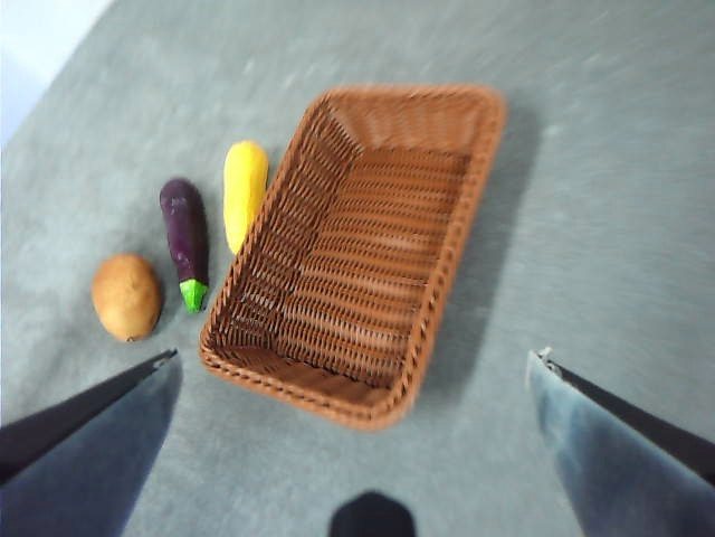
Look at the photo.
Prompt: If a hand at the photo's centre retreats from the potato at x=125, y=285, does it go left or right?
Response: right

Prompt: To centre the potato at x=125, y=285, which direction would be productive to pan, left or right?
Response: left

